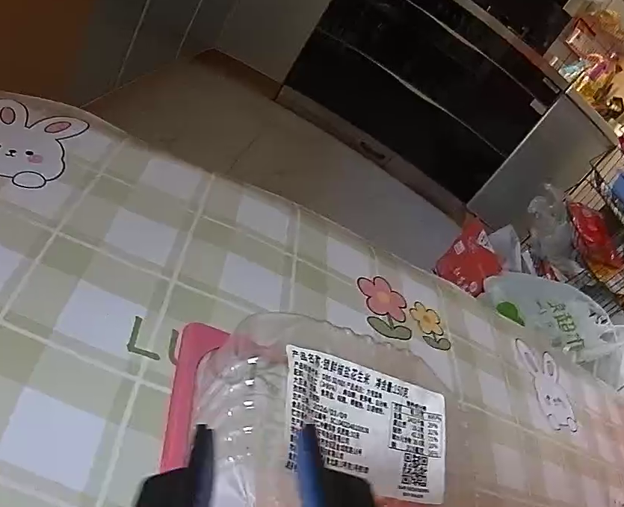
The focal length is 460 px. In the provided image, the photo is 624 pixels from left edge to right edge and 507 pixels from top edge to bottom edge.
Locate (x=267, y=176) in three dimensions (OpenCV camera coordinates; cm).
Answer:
(-12.9, -23.0, 135.3)

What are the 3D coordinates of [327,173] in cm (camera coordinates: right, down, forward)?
(5.8, -27.8, 158.7)

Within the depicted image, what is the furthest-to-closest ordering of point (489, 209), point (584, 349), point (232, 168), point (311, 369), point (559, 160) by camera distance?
1. point (489, 209)
2. point (559, 160)
3. point (232, 168)
4. point (584, 349)
5. point (311, 369)

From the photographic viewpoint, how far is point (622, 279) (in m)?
1.24

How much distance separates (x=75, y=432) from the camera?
0.14 metres

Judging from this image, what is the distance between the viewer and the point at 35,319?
0.540 feet

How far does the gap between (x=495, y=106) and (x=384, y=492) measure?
1.79 metres

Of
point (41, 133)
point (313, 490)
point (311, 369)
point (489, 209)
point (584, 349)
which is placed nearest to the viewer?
point (313, 490)

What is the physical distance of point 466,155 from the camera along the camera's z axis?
179.4 cm

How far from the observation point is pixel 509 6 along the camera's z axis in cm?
174.8

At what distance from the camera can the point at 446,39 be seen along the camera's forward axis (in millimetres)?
1555

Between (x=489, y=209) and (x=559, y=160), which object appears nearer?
(x=559, y=160)

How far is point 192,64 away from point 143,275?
1571 millimetres

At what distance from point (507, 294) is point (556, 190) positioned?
50.6 centimetres

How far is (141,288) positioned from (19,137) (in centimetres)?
13.6

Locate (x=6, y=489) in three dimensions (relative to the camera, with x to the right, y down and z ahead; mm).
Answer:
(-101, 77, 113)

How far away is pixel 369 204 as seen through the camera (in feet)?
5.23

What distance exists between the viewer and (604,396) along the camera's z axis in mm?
443

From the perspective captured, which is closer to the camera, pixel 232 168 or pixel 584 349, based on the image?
pixel 584 349

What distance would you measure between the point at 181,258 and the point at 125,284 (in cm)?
3.8

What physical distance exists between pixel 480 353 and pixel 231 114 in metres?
1.36

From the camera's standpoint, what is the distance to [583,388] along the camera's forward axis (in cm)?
41.7

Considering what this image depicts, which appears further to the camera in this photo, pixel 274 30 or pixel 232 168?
pixel 274 30
